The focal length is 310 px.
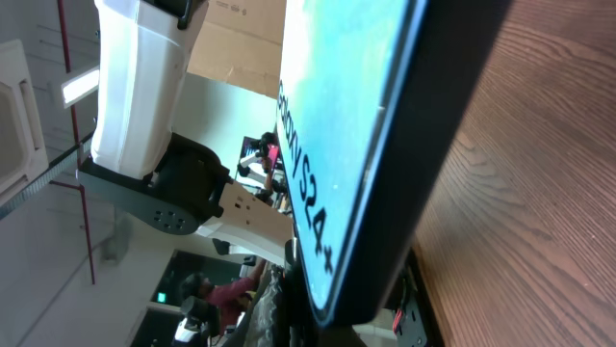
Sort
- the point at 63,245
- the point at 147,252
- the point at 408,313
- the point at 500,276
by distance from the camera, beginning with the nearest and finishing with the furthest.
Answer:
1. the point at 500,276
2. the point at 408,313
3. the point at 63,245
4. the point at 147,252

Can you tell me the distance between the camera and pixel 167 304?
4.040 metres

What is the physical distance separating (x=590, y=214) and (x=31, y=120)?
2680mm

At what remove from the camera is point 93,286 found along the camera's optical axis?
3828 mm

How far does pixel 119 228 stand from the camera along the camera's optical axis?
4188mm

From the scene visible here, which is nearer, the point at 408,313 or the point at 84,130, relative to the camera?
the point at 408,313

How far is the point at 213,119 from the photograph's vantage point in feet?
11.467

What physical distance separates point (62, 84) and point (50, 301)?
275.3 centimetres

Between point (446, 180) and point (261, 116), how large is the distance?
10.315 ft

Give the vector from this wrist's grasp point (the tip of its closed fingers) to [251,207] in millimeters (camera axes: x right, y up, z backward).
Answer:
(-65, -8, -283)

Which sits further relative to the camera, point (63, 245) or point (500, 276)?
point (63, 245)

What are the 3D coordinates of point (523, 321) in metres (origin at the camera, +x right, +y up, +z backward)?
(0.219, -0.150, -0.311)

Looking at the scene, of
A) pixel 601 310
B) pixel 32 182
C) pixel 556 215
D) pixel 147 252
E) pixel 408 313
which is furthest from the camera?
pixel 147 252

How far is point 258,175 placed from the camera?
99.27 inches

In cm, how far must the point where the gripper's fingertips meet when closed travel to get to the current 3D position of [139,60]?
20.2

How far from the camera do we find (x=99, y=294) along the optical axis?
12.411ft

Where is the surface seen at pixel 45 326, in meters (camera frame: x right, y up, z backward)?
(-2.814, -1.673, -3.354)

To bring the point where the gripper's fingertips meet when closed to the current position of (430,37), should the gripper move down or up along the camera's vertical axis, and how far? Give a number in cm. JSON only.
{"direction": "up", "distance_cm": 4.8}

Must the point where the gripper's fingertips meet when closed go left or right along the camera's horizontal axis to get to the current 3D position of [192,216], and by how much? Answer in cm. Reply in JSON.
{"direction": "left", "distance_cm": 11.5}

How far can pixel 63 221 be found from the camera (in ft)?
11.680

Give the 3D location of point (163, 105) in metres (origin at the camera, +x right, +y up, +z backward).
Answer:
(-0.115, 0.053, -0.251)

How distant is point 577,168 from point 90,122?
152.21 inches

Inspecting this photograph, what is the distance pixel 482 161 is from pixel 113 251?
15.401 feet

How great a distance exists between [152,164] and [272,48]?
623 mm

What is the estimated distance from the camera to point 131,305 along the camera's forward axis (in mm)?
3822

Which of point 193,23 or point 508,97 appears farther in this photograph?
point 508,97

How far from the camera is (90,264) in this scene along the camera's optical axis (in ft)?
12.851
